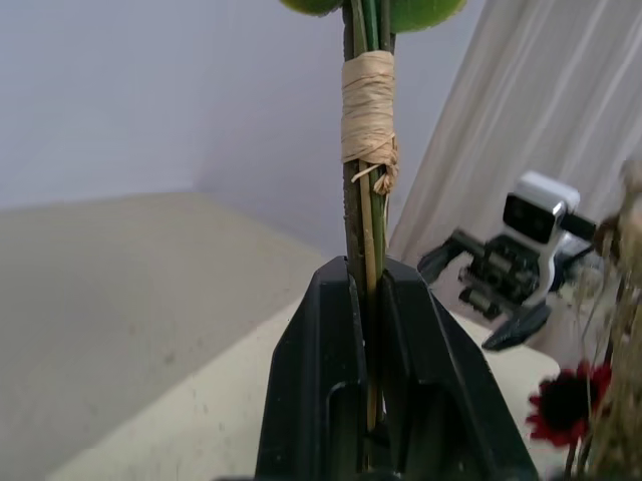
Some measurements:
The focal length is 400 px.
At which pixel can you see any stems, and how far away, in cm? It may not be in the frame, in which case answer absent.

[363, 189], 8.1 cm

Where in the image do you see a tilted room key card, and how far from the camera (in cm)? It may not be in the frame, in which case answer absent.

absent

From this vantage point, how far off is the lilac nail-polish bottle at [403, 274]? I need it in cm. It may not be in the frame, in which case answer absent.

absent

